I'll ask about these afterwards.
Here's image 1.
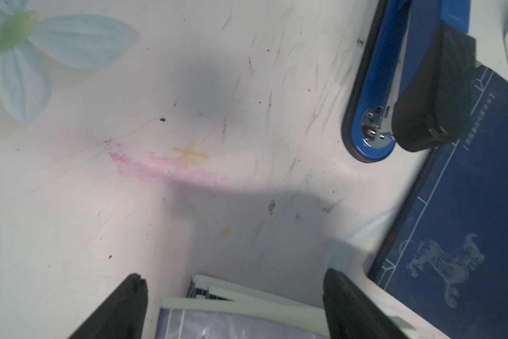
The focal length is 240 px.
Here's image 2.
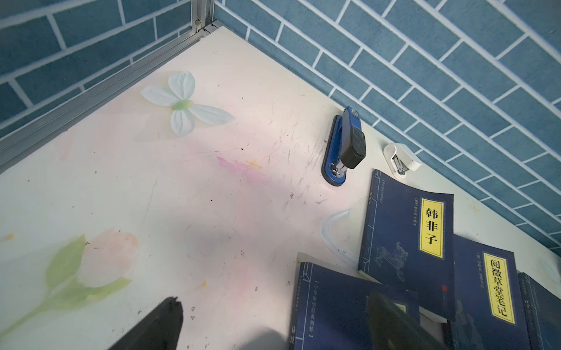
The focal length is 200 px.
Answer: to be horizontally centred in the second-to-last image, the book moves left.
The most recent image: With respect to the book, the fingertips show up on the left side of the frame.
